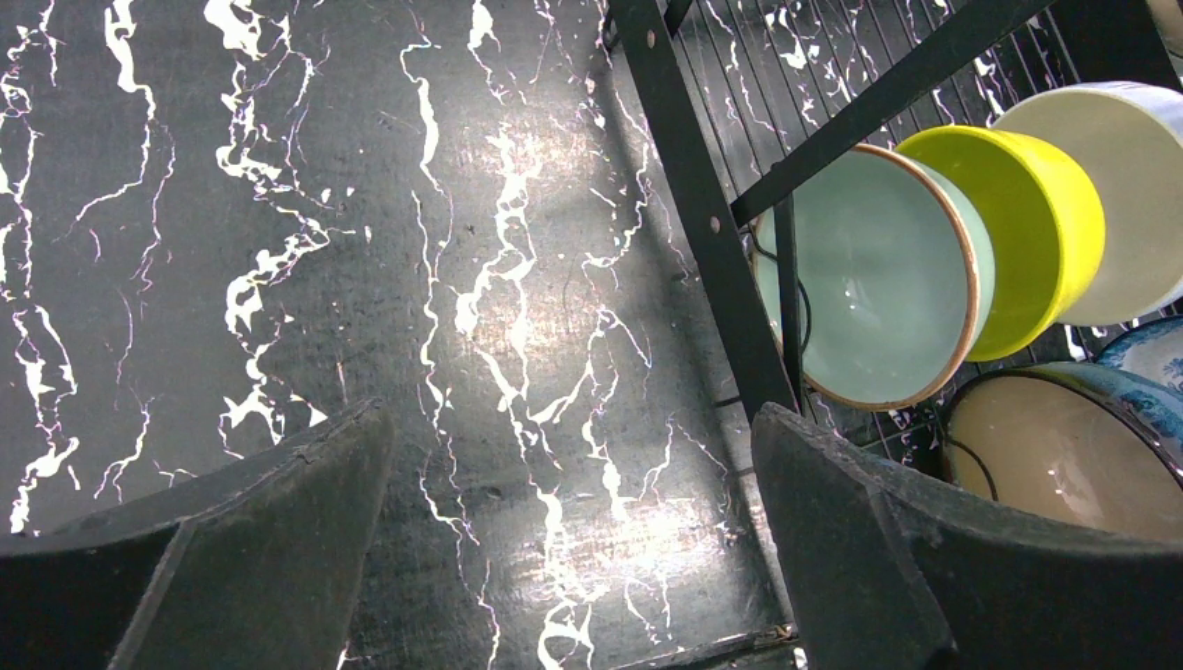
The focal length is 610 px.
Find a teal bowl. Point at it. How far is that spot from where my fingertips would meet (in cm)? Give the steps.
Where the fingertips would meet: pixel (570, 412), depth ≈ 14.9 cm
Teal bowl: pixel (893, 237), depth ≈ 26.2 cm
Ahead = object depth - fingertip depth = 26.2 - 14.9 = 11.3 cm
Right of the fingertips ≈ 13.9 cm
Down from the fingertips ≈ -6.3 cm
Total distance = √(ahead² + right² + down²) = √(11.3² + 13.9² + (-6.3)²) = 19.0 cm
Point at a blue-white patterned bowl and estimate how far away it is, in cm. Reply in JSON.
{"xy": [1144, 352], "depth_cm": 33.2}
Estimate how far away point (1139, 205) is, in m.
0.257
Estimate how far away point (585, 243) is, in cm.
32.3
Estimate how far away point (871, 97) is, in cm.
17.4
